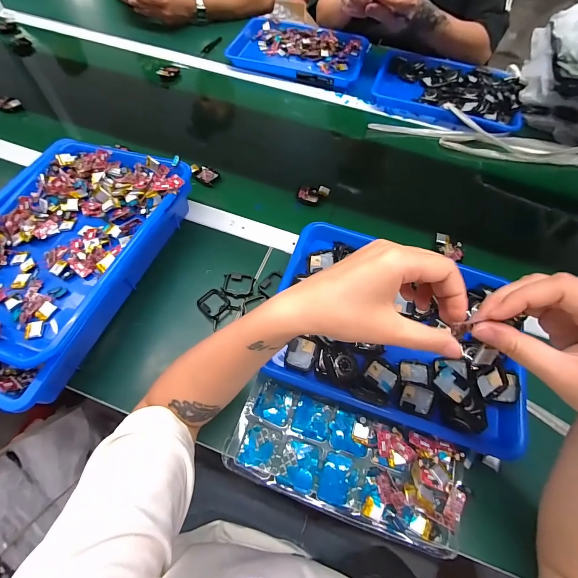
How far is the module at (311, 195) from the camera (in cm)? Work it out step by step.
Edge pixels: (296, 196), (329, 194)
Real span ≈ 5.9 cm
Apparent span = √((329 − 296)² + (196 − 194)²) = 33 px
Focal length ≈ 310 px
Distance = focal length × real span / apparent span = 310 × 5.9 / 33 = 55.4 cm
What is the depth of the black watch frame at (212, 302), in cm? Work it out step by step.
Edge pixels: (202, 313), (226, 293)
Real span ≈ 4.4 cm
Apparent span = √((226 − 202)² + (313 − 293)²) = 31 px
Distance = focal length × real span / apparent span = 310 × 4.4 / 31 = 44.0 cm
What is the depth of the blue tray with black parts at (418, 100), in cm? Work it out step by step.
Edge pixels: (371, 87), (522, 118)
Real span ≈ 35.1 cm
Apparent span = √((522 − 371)² + (118 − 87)²) = 154 px
Distance = focal length × real span / apparent span = 310 × 35.1 / 154 = 70.7 cm
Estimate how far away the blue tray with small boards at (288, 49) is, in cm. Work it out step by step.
Edge pixels: (232, 41), (361, 70)
Real span ≈ 33.8 cm
Apparent span = √((361 − 232)² + (70 − 41)²) = 132 px
Distance = focal length × real span / apparent span = 310 × 33.8 / 132 = 79.4 cm
